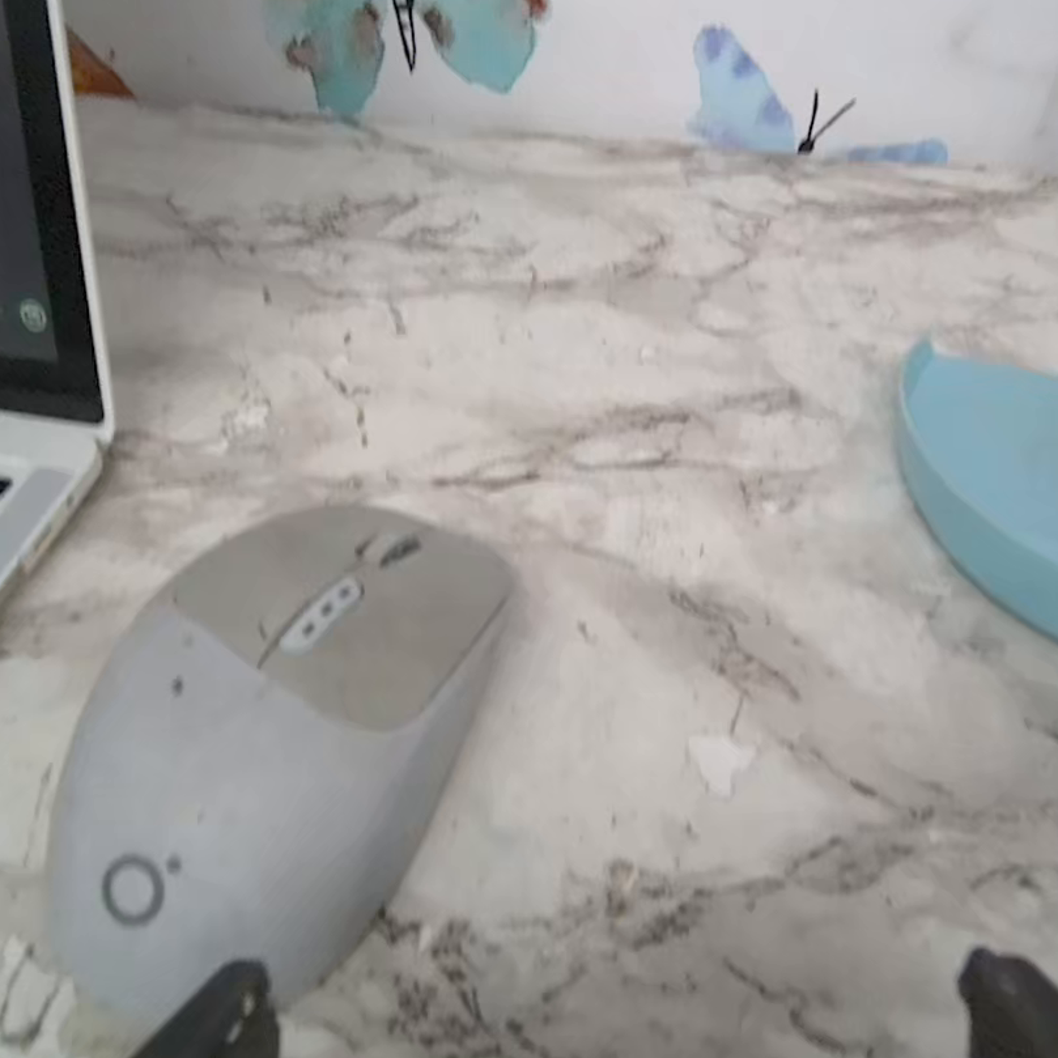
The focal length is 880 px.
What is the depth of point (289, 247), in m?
0.329
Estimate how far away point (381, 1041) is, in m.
0.152
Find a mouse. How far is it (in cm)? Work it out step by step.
Pixel: (294, 676)
Edges: (92, 690), (425, 830)
Apparent size = sqrt((425 - 92)**2 + (830 - 690)**2) = 361 px
Physical size ~ 6.4 cm
Depth = focal length * physical size / apparent size = 880 * 6.4 / 361 = 15.6 cm
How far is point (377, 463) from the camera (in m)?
0.251
